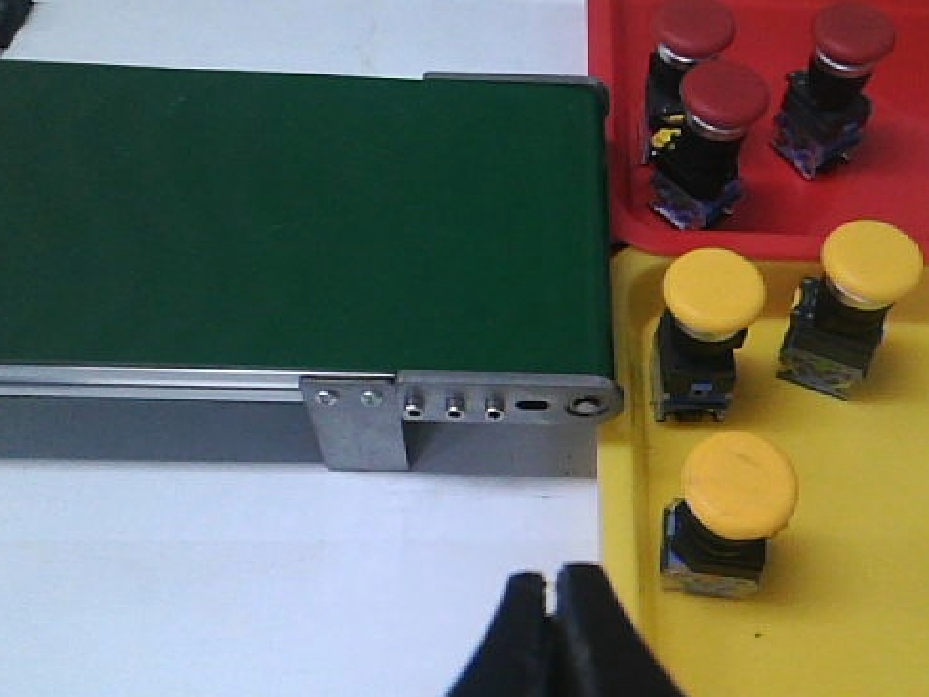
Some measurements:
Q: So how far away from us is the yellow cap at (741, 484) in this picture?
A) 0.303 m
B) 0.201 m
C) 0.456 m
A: A
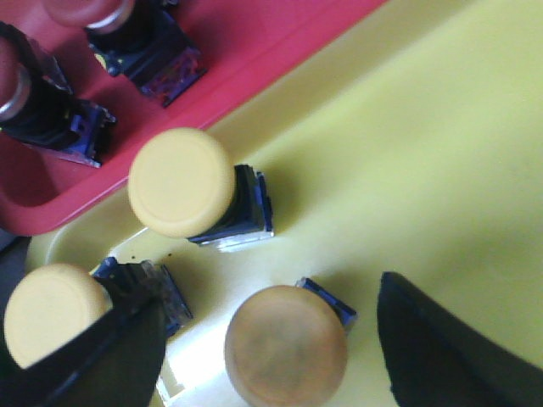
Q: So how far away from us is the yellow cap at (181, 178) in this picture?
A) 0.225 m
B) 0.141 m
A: B
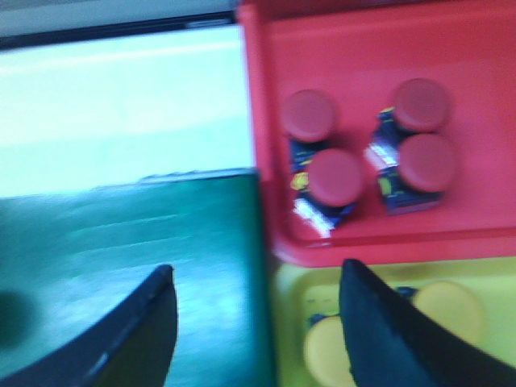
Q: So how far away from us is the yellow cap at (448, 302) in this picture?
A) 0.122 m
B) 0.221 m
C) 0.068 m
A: B
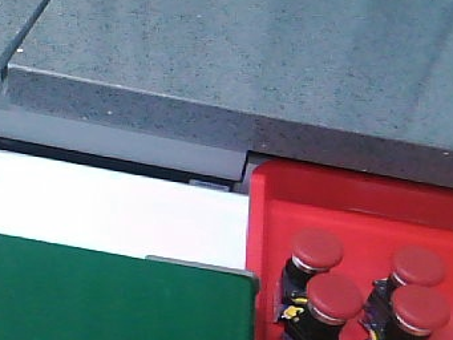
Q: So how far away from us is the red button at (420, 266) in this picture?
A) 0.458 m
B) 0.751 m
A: A
